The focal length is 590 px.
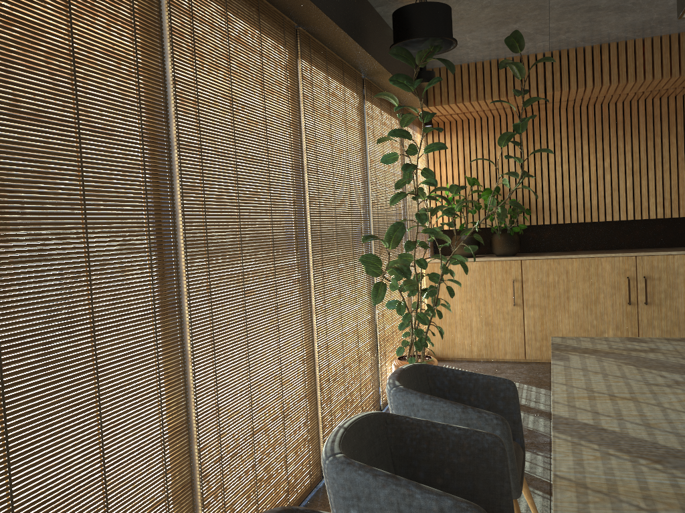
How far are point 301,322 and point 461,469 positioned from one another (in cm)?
159

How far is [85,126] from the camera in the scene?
6.81 ft

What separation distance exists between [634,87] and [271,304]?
16.5 feet

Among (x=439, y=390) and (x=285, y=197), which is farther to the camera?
(x=285, y=197)

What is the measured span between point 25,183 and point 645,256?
649 centimetres

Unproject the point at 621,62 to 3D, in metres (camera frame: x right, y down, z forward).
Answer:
(2.88, -2.00, 6.11)

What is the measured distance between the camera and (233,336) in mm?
2972

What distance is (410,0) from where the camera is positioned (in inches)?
184

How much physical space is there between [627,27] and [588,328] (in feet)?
10.7

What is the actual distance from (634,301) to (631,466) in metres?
5.41

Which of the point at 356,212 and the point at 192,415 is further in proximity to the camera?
the point at 356,212

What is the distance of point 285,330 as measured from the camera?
3.55m

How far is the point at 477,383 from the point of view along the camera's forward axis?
3.33m

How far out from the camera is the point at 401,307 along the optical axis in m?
5.28

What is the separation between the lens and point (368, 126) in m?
5.39

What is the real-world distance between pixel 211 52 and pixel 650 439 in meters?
2.50

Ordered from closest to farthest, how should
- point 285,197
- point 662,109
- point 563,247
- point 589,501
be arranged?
point 589,501 < point 285,197 < point 662,109 < point 563,247

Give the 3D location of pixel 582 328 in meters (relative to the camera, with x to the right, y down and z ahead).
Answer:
(2.79, 0.84, 6.89)

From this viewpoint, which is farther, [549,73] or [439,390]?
[549,73]

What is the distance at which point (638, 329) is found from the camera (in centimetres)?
673

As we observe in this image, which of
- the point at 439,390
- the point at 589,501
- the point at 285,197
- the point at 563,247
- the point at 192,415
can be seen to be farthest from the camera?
the point at 563,247

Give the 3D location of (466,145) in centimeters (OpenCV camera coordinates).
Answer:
(163, -146, 779)

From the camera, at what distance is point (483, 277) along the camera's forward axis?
7227 mm
